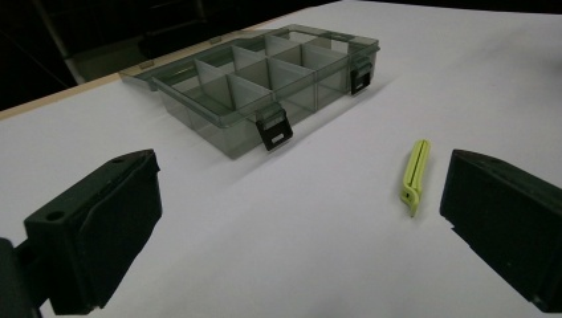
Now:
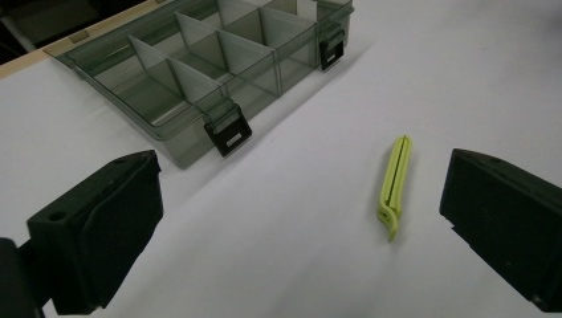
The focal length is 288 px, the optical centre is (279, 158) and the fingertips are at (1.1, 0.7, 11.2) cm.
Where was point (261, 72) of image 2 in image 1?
[304, 86]
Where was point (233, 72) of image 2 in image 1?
[279, 87]
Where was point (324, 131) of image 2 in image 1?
[353, 138]
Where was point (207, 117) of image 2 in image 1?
[259, 114]
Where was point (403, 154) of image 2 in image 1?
[423, 152]
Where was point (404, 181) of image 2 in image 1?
[423, 171]
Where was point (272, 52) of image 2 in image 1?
[313, 72]
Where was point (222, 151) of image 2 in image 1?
[267, 146]
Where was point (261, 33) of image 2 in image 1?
[300, 65]
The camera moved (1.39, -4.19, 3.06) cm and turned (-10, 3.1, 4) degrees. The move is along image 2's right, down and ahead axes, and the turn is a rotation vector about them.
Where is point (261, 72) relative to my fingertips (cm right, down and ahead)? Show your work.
Match in image 1: (304, 86)
Lens distortion: small
Without the rotation = (304, 86) rotated by (10, -3.1, -4) degrees = (282, 29)
Shift in y = 29 - 72 = -43 px
Pixels from centre = 29 - 158 = -129 px
Depth = (focal length × move down - pixels from centre × move ahead) / shift = (288 × (-4.19) - (-129) × 3.06) / (-43) = (-1206.72 - (-394.74)) / (-43) = -811.98 / (-43) = 18.9 cm
Right of the camera = (x - centre x) × depth / focal length = (261 - 279) × 18.9 / 288 = -1.2 cm
Down from the camera = (y - centre y) × depth / focal length = (72 - 158) × 18.9 / 288 = -5.6 cm
Offset = (right, down, depth) - fingertips = (-1.2, -5.6, 18.9) - (1.1, 0.7, 11.2) = (-2.3, -6.3, 7.7) cm
Between the fingers? no
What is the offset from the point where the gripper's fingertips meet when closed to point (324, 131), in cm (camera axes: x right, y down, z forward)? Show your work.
Match in image 1: (353, 138)
Lens distortion: small
Without the rotation = (353, 138) rotated by (10, -3.1, -4) degrees = (335, 82)
Shift in y = 82 - 131 = -49 px
Pixels from centre = 82 - 158 = -76 px
Depth = (focal length × move down - pixels from centre × move ahead) / shift = (288 × (-4.19) - (-76) × 3.06) / (-49) = (-1206.72 - (-232.56)) / (-49) = -974.16 / (-49) = 19.9 cm
Right of the camera = (x - centre x) × depth / focal length = (324 - 279) × 19.9 / 288 = 3.1 cm
Down from the camera = (y - centre y) × depth / focal length = (131 - 158) × 19.9 / 288 = -1.9 cm
Offset = (right, down, depth) - fingertips = (3.1, -1.9, 19.9) - (1.1, 0.7, 11.2) = (2.0, -2.6, 8.7) cm
Between the fingers? no
